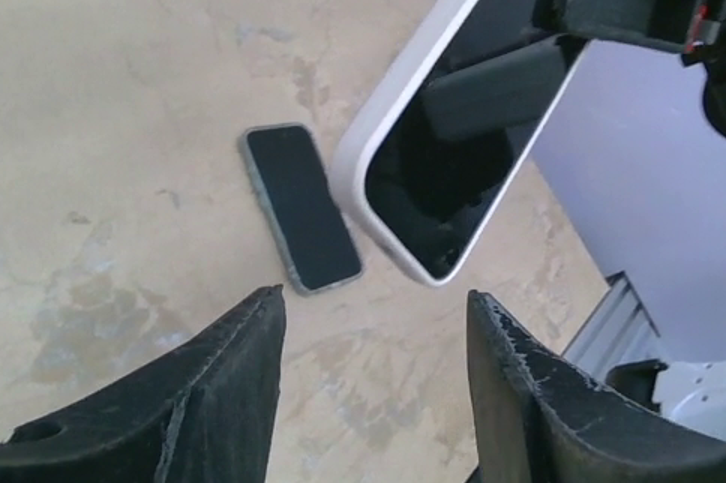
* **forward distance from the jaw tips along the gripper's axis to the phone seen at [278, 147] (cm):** 32.6
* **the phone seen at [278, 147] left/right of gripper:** left
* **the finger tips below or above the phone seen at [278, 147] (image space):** below
